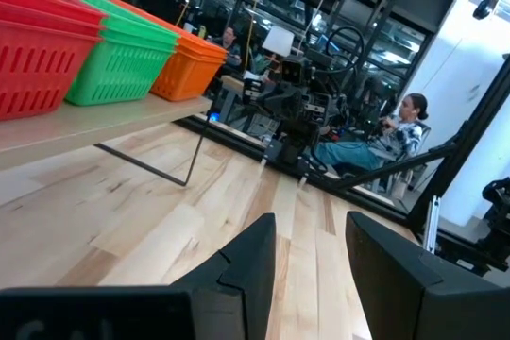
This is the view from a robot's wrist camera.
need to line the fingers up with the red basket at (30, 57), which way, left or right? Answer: left
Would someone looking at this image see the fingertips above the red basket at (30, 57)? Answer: no
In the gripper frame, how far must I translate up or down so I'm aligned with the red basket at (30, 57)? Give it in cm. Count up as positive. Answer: 5.9
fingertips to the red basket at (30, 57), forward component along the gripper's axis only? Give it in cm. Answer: 8.1
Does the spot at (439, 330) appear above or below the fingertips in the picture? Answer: below
